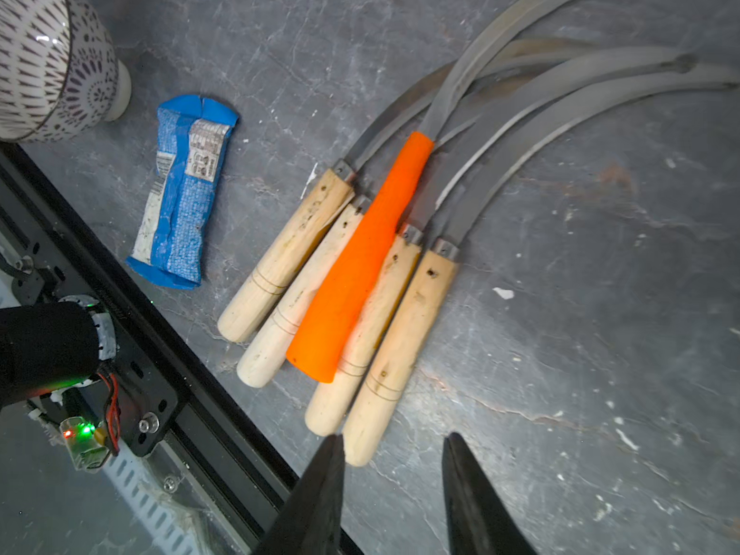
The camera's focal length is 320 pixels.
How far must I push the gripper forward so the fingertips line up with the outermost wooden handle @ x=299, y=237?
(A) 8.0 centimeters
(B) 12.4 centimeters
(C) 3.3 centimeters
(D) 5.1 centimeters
(B)
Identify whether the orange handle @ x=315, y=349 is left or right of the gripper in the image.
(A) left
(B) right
(A)
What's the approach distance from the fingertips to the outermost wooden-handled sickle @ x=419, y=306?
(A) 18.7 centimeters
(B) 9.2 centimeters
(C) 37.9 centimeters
(B)
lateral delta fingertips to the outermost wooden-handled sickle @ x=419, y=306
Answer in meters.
Right by 0.013 meters
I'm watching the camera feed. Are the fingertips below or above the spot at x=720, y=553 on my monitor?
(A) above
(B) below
(A)
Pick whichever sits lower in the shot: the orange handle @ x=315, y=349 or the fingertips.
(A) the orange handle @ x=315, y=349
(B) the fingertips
(B)
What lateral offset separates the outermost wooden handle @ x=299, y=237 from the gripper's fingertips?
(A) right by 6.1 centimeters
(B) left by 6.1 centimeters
(B)
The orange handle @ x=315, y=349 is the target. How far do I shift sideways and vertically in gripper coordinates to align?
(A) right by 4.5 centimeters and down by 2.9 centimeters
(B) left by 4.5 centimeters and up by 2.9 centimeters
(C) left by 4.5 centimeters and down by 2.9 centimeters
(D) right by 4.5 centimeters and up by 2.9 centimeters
(C)
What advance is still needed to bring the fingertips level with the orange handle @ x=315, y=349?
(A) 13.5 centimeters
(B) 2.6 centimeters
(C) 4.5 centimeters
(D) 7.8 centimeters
(D)
